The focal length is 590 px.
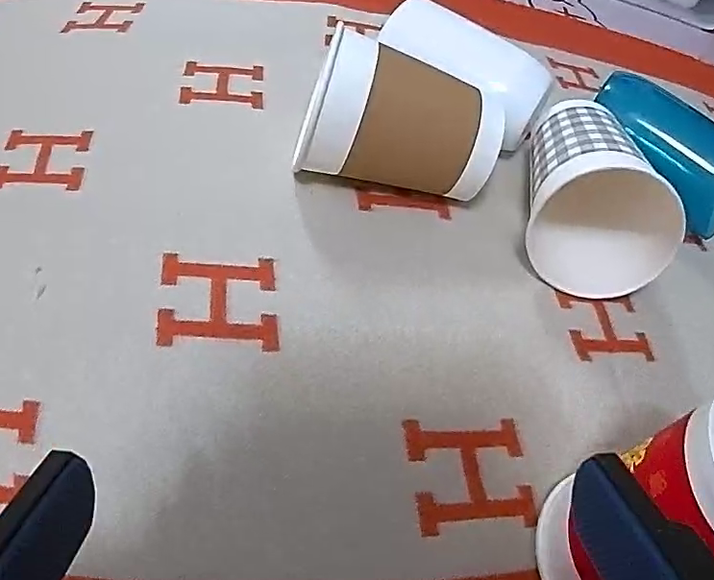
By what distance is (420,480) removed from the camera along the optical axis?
19.8cm

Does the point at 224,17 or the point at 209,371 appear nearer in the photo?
the point at 209,371

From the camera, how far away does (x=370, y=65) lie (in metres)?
0.236

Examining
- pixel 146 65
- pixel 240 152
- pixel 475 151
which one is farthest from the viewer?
pixel 146 65

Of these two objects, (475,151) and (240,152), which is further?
(240,152)

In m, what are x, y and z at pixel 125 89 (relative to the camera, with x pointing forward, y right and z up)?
(0.296, -0.127, 0.111)

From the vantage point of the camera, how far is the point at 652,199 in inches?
9.13

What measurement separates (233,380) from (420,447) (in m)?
0.071

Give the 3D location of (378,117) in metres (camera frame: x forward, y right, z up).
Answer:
(0.239, 0.009, 0.072)

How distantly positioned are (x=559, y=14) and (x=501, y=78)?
289 mm

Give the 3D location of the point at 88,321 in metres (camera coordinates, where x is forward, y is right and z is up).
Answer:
(0.207, -0.101, -0.012)

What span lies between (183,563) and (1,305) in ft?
0.400

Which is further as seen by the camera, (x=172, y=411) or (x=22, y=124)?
(x=22, y=124)

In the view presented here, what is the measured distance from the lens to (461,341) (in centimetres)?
23.8

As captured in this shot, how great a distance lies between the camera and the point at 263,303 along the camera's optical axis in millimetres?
230

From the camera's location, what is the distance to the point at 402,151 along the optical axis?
0.250m

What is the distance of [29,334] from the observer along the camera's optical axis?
19.8 cm

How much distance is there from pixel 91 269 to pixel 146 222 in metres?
0.033

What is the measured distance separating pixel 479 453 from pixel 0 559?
170 mm

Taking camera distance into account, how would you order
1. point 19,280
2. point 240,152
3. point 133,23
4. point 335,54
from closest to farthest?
1. point 19,280
2. point 335,54
3. point 240,152
4. point 133,23

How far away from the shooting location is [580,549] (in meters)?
0.166

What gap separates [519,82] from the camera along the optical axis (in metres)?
0.289

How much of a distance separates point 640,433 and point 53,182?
11.21 inches
